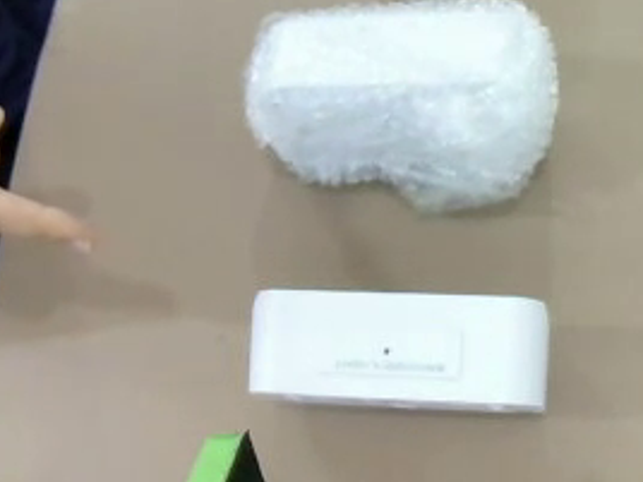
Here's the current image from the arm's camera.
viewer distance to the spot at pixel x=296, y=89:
42 centimetres.
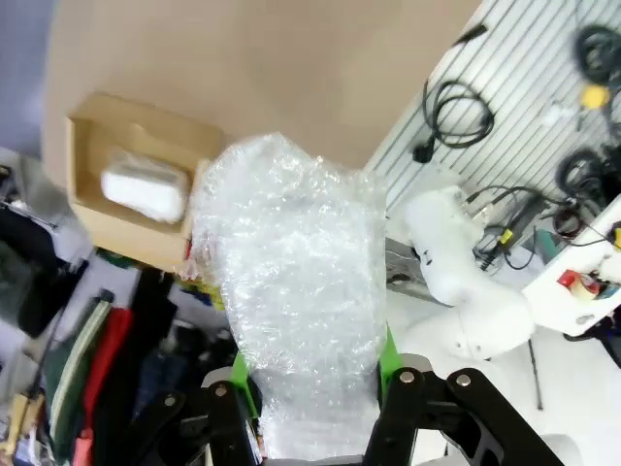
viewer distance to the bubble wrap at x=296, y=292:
12 centimetres.
